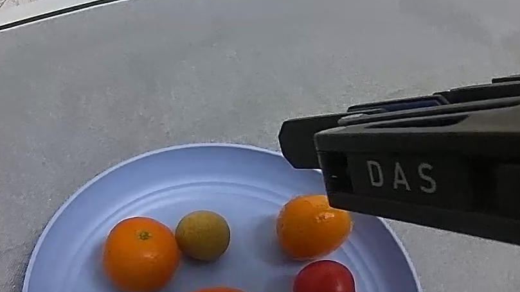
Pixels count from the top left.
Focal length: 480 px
direction to move the brownish-green round fruit @ [202, 235] to reach the red tomato @ [324, 290], left or right: right
The displacement taking the light blue plate @ [77, 229] to the brownish-green round fruit @ [202, 235], expressed in the camera's left/right, up/down and forward/back, is 67 mm right, 3 mm down and 1 mm forward.
